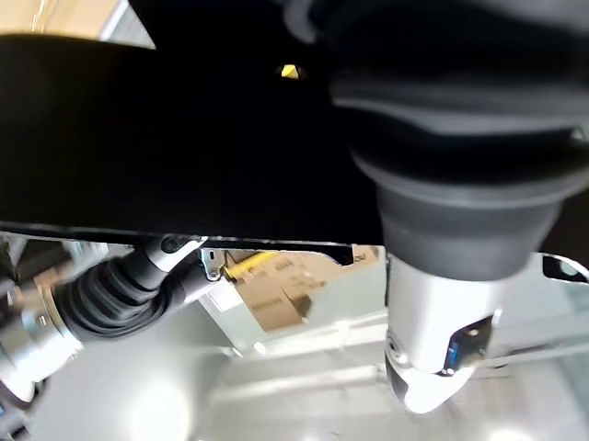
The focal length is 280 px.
The depth at the point at (121, 192) is 9.6 centimetres.
Of the point at (443, 323) and the point at (382, 230), nearest the camera position is the point at (382, 230).
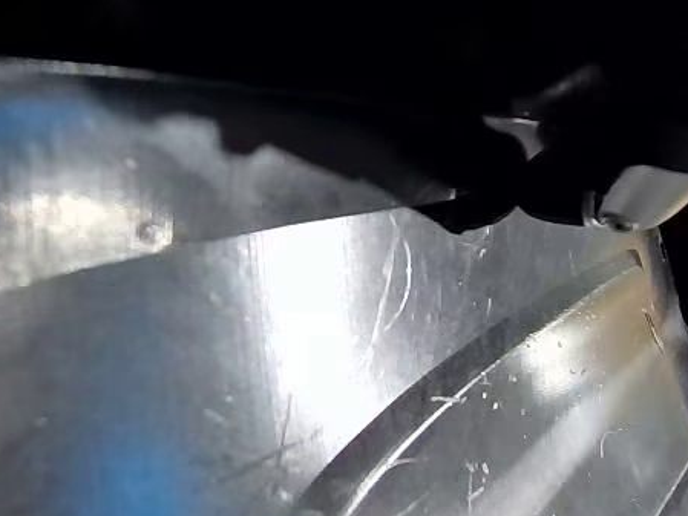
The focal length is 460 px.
The depth at the point at (321, 300) is 10.4 centimetres.
Of the point at (524, 377) and the point at (235, 369), nearest the camera position is the point at (235, 369).
